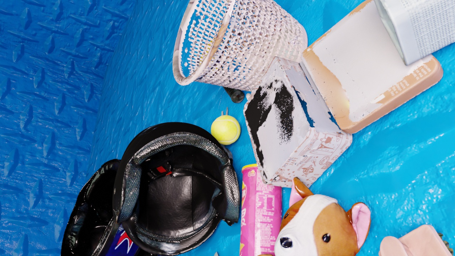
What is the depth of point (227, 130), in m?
0.68
